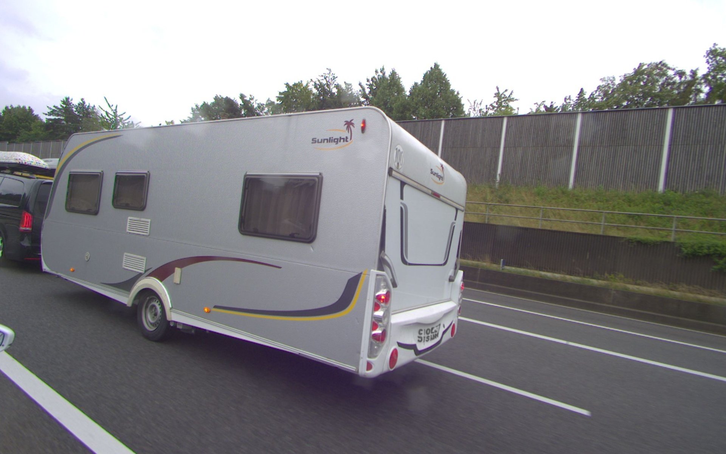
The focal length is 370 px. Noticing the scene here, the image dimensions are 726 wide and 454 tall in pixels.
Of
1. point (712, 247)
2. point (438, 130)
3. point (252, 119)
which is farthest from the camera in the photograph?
point (712, 247)

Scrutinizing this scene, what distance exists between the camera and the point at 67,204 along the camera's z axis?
633 centimetres

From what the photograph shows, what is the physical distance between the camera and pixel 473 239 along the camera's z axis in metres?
2.50

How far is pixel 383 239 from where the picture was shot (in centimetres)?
293

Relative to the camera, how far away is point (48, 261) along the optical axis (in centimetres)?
619

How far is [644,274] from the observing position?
1460 cm

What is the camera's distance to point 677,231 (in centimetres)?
1571

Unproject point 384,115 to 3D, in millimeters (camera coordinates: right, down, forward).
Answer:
(153, -909, 2896)

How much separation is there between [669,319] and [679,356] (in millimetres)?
6938

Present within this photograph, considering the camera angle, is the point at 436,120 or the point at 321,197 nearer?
the point at 436,120

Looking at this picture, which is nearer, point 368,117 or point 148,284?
point 368,117

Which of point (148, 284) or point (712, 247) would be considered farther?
point (712, 247)

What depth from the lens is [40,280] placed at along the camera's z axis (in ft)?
21.2

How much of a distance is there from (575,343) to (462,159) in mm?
6661

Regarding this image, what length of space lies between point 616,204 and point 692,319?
23.2 feet

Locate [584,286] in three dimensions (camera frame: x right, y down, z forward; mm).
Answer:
(8598, 1872, 14632)

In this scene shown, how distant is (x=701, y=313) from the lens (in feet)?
41.8

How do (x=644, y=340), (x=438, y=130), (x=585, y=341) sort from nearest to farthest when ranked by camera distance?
(x=438, y=130) → (x=585, y=341) → (x=644, y=340)

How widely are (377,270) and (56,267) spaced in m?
6.28

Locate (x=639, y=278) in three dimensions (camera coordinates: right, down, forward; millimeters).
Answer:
(10818, 1560, 14664)

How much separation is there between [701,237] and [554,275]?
5159 millimetres

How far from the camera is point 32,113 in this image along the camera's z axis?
7377 cm

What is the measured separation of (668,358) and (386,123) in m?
7.98
